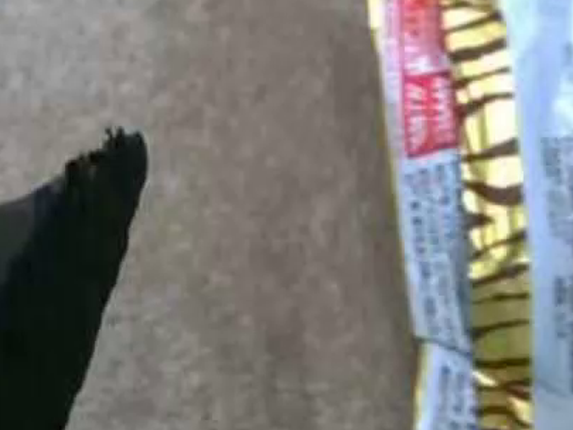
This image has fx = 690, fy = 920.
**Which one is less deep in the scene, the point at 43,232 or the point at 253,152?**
the point at 43,232

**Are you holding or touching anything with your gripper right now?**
No, nothing appears to be held or touched by my gripper in this view.

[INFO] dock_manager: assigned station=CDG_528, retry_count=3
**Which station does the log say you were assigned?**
The log says I was assigned station CDG_528.

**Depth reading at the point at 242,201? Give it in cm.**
20.3 centimeters

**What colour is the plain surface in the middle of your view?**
Greyish brown

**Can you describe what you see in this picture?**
A blurry close view shows a dark, rough-tipped shape on the left, a plain brownish surface, and shiny printed packaging with gold and dark stripes on the right.

